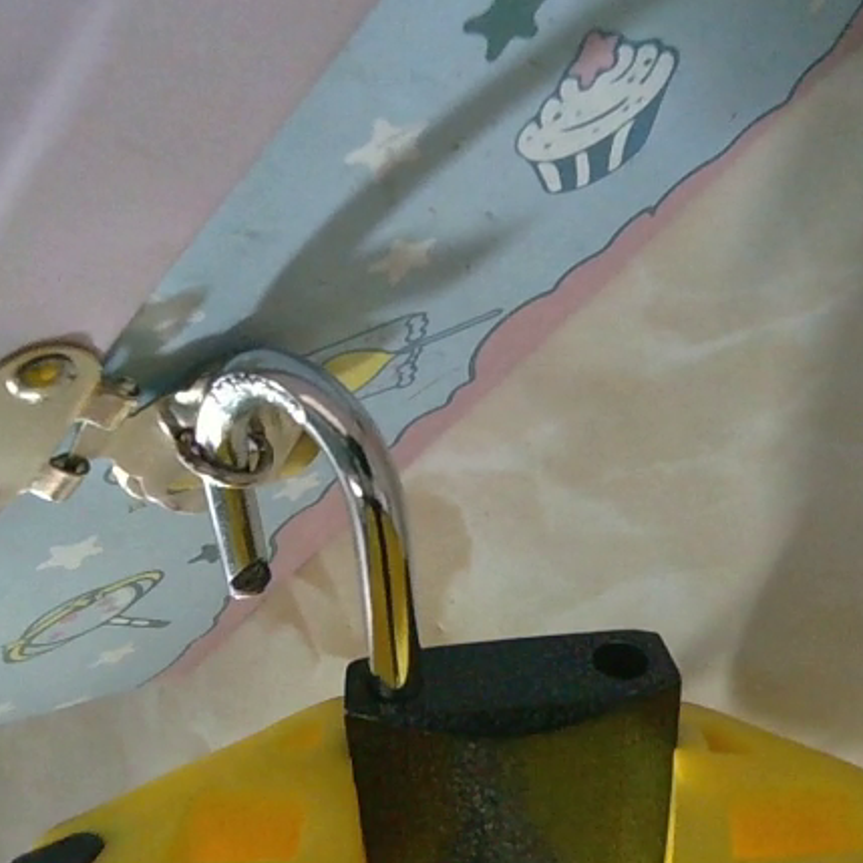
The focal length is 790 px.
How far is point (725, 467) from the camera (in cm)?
9.8
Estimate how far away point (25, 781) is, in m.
0.185
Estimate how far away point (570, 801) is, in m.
0.073
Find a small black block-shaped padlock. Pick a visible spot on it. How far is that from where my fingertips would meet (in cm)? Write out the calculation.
Where the fingertips would meet: at (488, 750), depth ≈ 9.3 cm
Small black block-shaped padlock: at (511, 779), depth ≈ 7.3 cm
Ahead = object depth - fingertip depth = 7.3 - 9.3 = -2.0 cm
Right of the fingertips ≈ 0.2 cm
Down from the fingertips ≈ -0.5 cm
Distance = sqrt(ahead^2 + right^2 + down^2) = sqrt((-2.0)^2 + 0.2^2 + (-0.5)^2) = 2.1 cm
